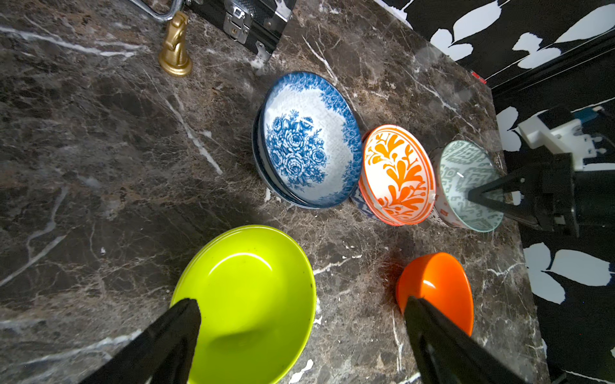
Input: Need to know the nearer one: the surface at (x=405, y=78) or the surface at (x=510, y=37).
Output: surface at (x=405, y=78)
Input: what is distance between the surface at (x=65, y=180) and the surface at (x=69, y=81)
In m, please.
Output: 0.078
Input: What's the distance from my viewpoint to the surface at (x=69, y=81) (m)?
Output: 0.178
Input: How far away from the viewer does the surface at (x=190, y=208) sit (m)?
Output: 0.203
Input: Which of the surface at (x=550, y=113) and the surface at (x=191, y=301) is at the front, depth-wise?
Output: surface at (x=191, y=301)
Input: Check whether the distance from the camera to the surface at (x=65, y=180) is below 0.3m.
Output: Yes
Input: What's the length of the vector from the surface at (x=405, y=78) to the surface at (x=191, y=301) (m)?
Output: 0.493
